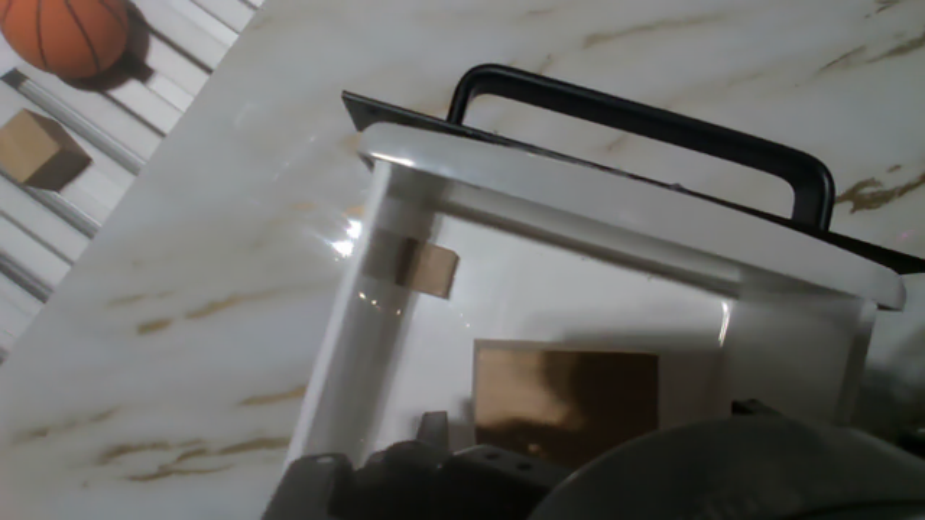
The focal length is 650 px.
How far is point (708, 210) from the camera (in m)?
0.193
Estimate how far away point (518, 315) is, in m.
0.271
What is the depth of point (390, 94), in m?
0.381
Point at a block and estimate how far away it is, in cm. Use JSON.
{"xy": [44, 158], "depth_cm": 35.1}
